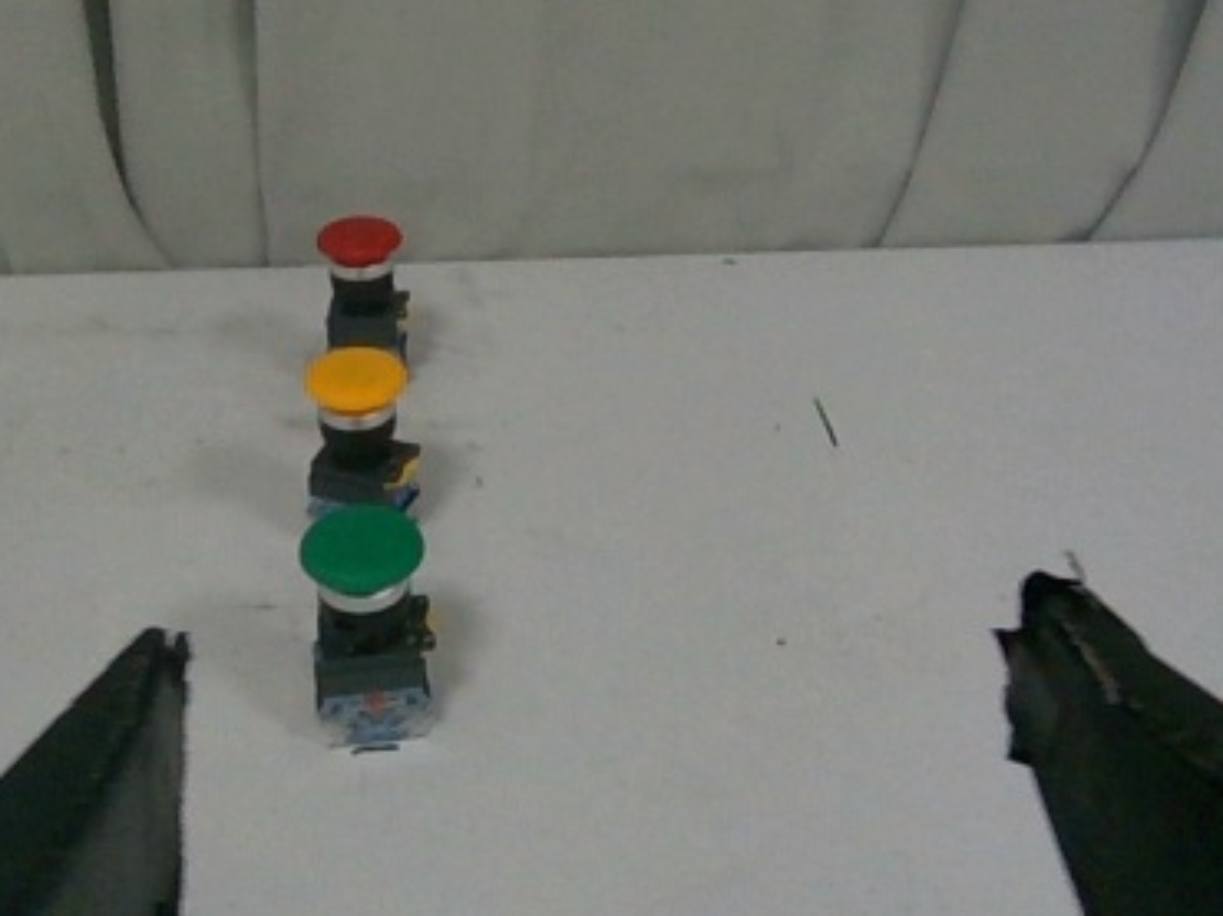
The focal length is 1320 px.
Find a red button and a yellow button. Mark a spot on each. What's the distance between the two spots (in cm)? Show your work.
Red button: pixel (352, 243), depth ≈ 57.9 cm
Yellow button: pixel (352, 378), depth ≈ 49.0 cm
Difference across the image ≈ 5.7 cm
Depth difference = 57.9 − 49.0 = 8.9 cm
Total distance = √(difference across the image² + depth difference²) = √(5.7² + 8.9²) = 10.6 cm
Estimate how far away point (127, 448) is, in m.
0.578
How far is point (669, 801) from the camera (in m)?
0.410
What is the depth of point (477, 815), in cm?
40.8
